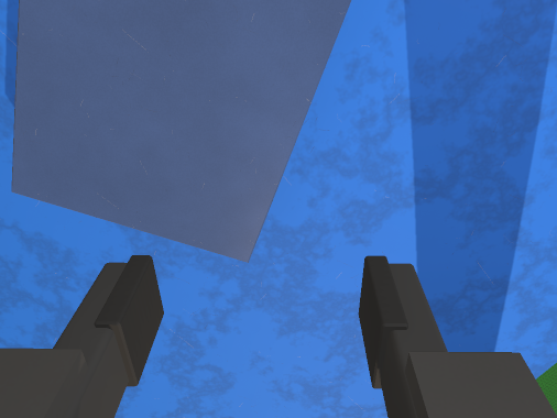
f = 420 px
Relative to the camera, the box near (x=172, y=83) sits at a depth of 192 millimetres.
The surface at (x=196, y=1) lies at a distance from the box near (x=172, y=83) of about 36 millimetres.
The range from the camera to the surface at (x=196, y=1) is 176 millimetres.
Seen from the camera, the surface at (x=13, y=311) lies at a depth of 320 millimetres.
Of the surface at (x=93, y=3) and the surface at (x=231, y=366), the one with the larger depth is the surface at (x=231, y=366).
